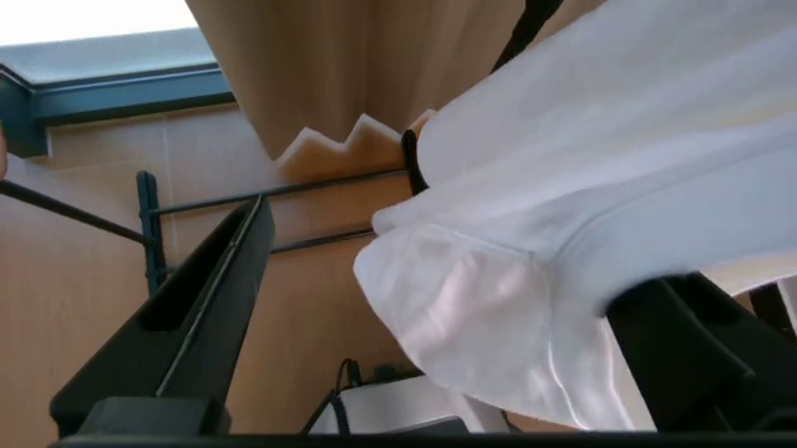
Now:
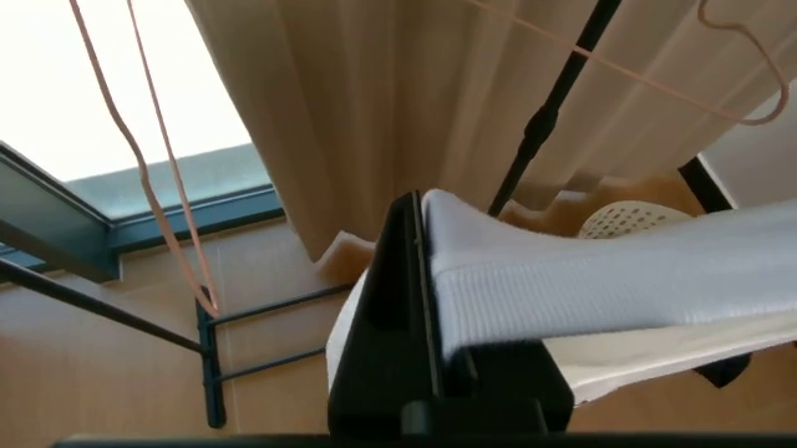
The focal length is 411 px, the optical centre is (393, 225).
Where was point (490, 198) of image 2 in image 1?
hidden
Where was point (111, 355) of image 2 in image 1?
[43, 237]
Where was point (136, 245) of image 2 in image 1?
[66, 118]
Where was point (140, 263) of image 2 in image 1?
[72, 139]
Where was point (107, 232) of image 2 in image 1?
[28, 98]
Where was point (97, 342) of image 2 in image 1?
[26, 222]
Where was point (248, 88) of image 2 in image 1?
out of view
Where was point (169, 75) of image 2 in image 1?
out of view
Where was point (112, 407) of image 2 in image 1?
[46, 291]
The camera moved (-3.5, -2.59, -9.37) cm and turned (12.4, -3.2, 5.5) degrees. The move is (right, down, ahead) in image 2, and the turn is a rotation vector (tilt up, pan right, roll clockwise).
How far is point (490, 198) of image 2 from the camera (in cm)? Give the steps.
Match in image 1: hidden, so can't triangulate
Depth ≈ 127.3 cm
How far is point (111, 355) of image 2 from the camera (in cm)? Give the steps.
Match in image 1: (43, 237)
Lens distortion: small
Corrected for the turn = (43, 237) rotated by (-12.4, 3.2, -5.5) degrees = (75, 358)
Disparity in x = 75 - 111 = -36 px
Pixels from centre = 75 - 393 = -318 px
Depth = (focal length * move right - pixels from centre * move ahead) / disparity = (411 * (-3.5) - (-318) * (-9.37)) / (-36) = (-1438.5 - 2979.66) / (-36) = -4418.16 / (-36) = 122.7 cm
